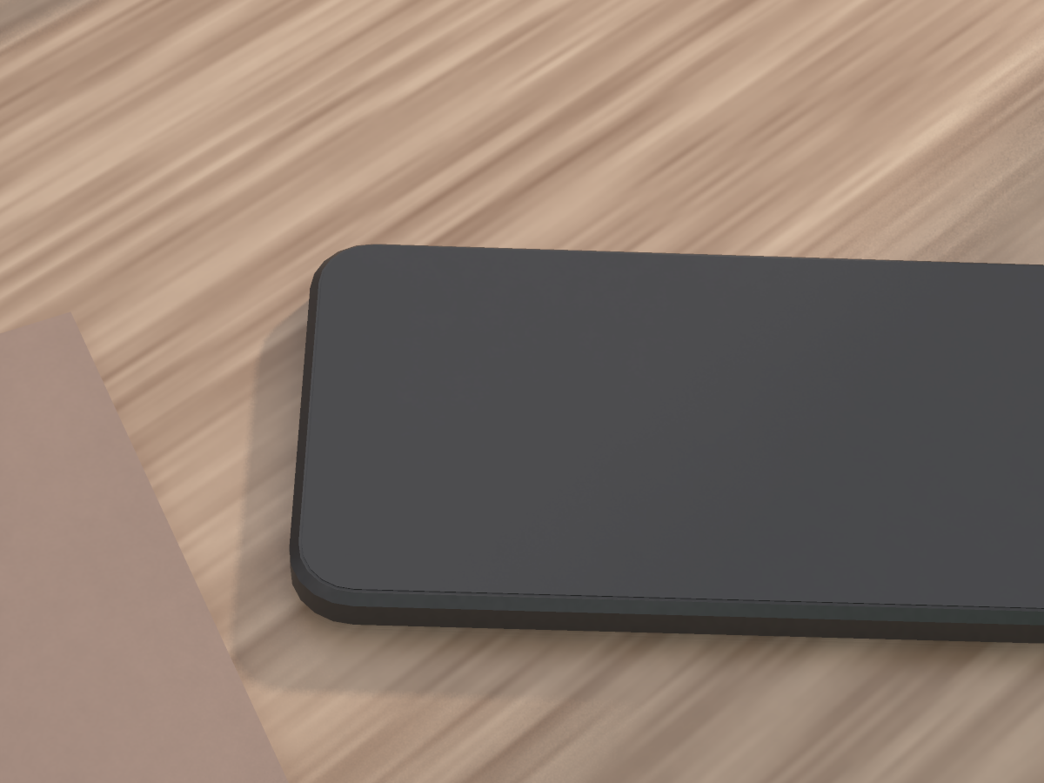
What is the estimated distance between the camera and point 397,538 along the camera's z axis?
0.391 m

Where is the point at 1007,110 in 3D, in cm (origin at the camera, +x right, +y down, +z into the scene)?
(9.0, -5.2, 46.8)

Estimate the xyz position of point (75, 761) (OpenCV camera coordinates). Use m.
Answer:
(-0.065, 0.054, 0.370)

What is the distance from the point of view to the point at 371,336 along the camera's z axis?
1.368 ft

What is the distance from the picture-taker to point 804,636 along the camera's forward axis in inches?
15.38

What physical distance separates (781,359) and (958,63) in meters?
0.090

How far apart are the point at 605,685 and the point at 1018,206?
0.127 metres

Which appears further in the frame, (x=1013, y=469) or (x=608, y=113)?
(x=608, y=113)

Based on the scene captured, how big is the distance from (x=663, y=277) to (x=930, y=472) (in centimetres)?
5.7

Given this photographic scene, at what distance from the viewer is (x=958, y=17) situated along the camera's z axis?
19.03 inches

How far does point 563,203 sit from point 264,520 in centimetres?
8.6

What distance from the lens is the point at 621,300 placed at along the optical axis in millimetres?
424

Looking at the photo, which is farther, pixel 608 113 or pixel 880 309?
pixel 608 113

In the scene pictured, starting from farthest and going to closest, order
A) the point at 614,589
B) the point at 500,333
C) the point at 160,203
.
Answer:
1. the point at 160,203
2. the point at 500,333
3. the point at 614,589

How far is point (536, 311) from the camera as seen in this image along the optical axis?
1.383 feet

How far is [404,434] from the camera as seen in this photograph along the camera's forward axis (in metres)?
0.404

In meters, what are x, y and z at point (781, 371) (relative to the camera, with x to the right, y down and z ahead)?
(0.043, -0.003, 0.416)

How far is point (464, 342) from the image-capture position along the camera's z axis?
41.7cm

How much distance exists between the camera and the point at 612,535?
1.290 ft

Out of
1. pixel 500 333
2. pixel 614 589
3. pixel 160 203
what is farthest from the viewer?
pixel 160 203

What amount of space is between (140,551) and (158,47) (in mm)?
117

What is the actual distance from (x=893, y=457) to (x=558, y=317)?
6.0 centimetres
